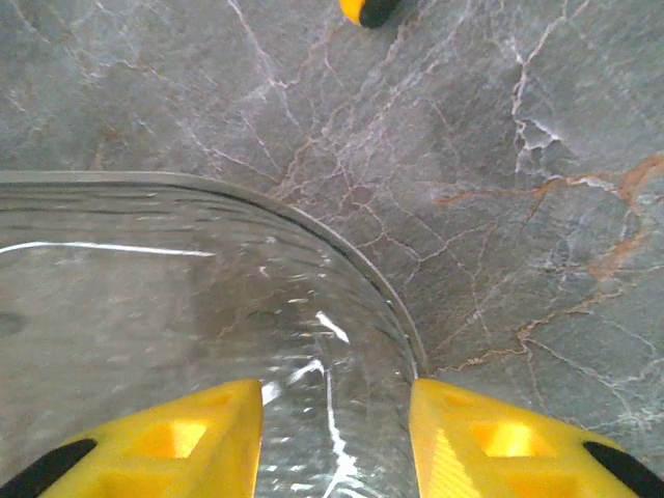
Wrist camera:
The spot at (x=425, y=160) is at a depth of 0.089 m.
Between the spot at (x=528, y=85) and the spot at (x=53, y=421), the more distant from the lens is the spot at (x=53, y=421).
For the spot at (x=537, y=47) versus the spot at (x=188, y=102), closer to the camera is the spot at (x=537, y=47).
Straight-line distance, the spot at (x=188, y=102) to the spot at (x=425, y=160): 0.063 m.
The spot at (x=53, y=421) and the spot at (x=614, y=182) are 0.207 m apart.
